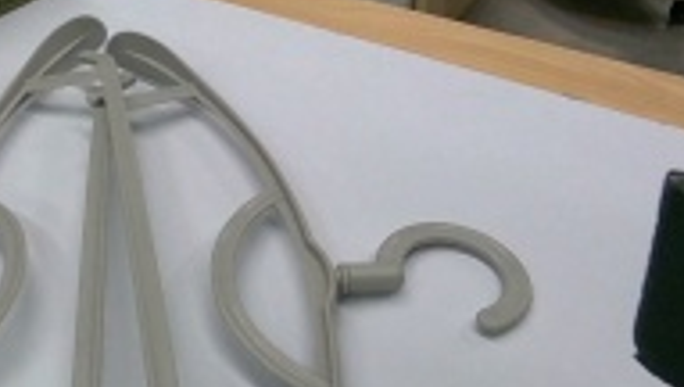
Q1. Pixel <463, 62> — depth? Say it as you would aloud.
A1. fifty-two centimetres

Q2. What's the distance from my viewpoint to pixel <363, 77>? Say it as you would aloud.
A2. forty-eight centimetres

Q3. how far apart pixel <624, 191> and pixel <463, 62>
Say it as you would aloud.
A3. sixteen centimetres

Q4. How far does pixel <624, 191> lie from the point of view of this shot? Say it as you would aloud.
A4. forty centimetres

